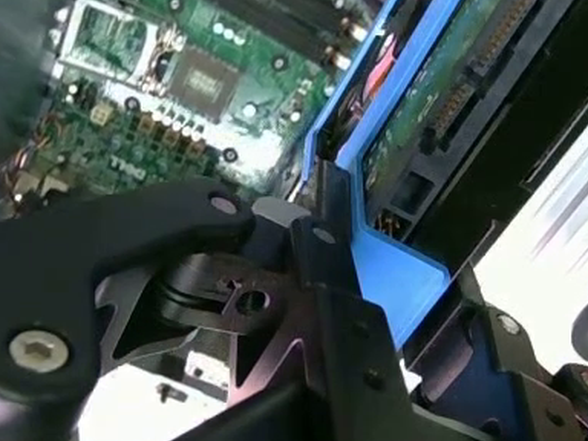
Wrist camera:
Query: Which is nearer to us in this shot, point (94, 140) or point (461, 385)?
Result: Point (461, 385)
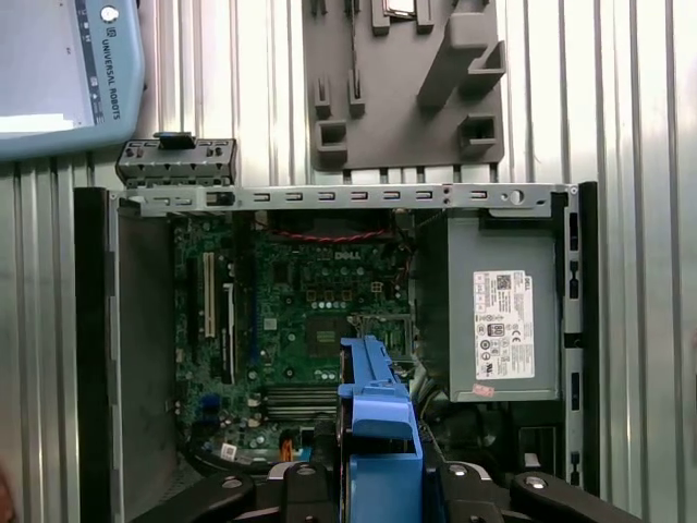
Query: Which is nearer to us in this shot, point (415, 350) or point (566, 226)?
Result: Point (566, 226)
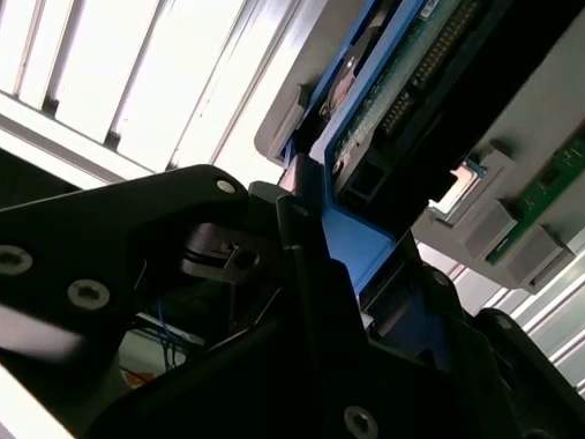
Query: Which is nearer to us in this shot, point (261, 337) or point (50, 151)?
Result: Point (261, 337)
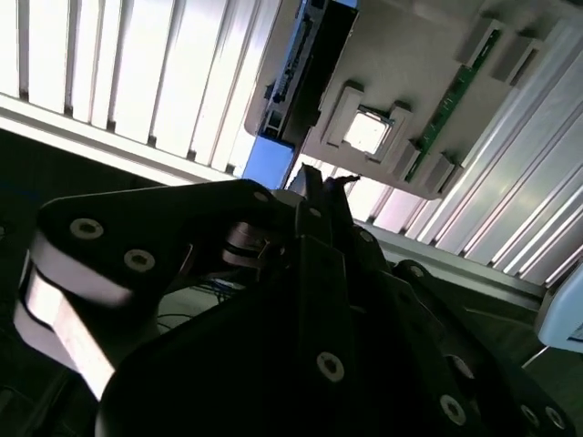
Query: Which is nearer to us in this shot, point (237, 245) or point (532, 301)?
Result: Point (237, 245)
